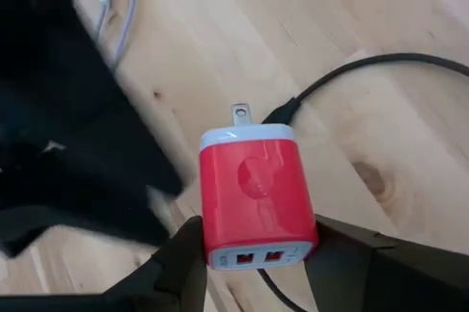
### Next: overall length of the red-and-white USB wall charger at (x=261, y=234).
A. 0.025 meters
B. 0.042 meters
B

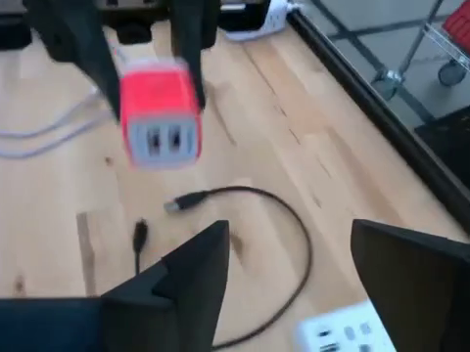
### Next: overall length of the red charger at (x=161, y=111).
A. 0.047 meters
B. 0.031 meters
A

